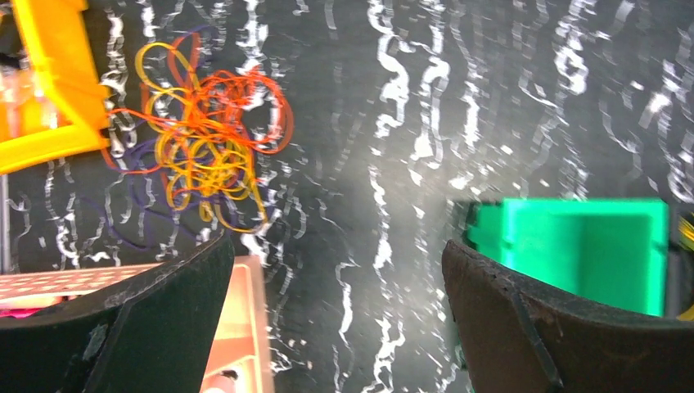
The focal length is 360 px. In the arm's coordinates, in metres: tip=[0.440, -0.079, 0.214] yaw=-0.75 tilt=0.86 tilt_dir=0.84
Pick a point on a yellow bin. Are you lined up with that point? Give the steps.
Yellow bin: at (49, 18)
Spot straight below the gripper: (342, 214)
Offset right in the picture: about -0.247 m
Offset up in the picture: about 0.167 m
Picture right, in the arm's axes = (cos(yaw), sin(yaw)) = (cos(-0.75), sin(-0.75)) = (0.732, -0.682)
Picture up, in the arm's axes = (-sin(yaw), cos(yaw)) = (0.682, 0.732)
Move = offset right * picture right + offset up * picture up = -0.247 * (0.732, -0.682) + 0.167 * (0.682, 0.732) = (-0.067, 0.291) m
Target = tip + move = (0.440, -0.079) + (-0.067, 0.291) = (0.373, 0.212) m
Length of the move = sqrt((-0.067)^2 + 0.291^2) = 0.299 m
Lined up (within 0.02 m)? 0.299 >= 0.02, so no
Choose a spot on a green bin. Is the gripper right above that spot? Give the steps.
Green bin: at (586, 245)
Spot straight below the gripper: (342, 214)
Offset right in the picture: about 0.233 m
Offset up in the picture: about -0.027 m
Picture right, in the arm's axes = (cos(yaw), sin(yaw)) = (cos(-0.75), sin(-0.75)) = (0.732, -0.682)
Picture up, in the arm's axes = (-sin(yaw), cos(yaw)) = (0.682, 0.732)
Move = offset right * picture right + offset up * picture up = 0.233 * (0.732, -0.682) + (-0.027) * (0.682, 0.732) = (0.152, -0.179) m
Target = tip + move = (0.440, -0.079) + (0.152, -0.179) = (0.592, -0.258) m
Length of the move = sqrt(0.152^2 + (-0.179)^2) = 0.235 m
Lined up (within 0.02 m)? 0.235 >= 0.02, so no
